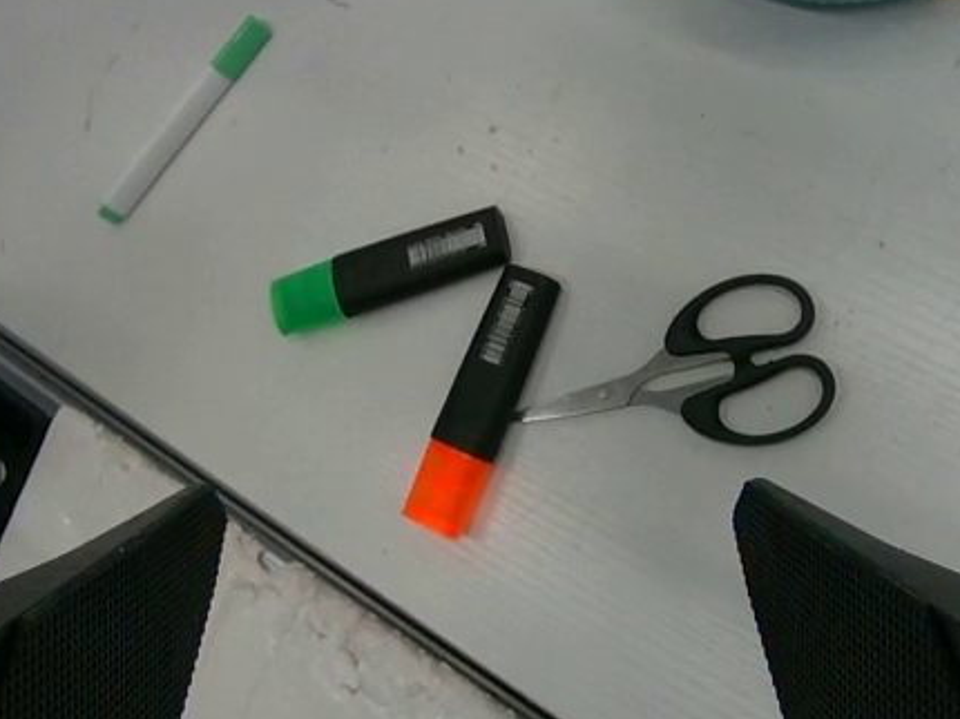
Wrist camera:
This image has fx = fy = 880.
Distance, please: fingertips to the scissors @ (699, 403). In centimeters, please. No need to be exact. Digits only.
17

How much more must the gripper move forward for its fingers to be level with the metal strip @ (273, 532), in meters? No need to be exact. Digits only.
0.11

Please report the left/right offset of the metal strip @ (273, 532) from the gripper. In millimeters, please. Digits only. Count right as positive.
-89

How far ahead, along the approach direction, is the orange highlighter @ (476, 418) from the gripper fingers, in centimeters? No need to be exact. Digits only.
12

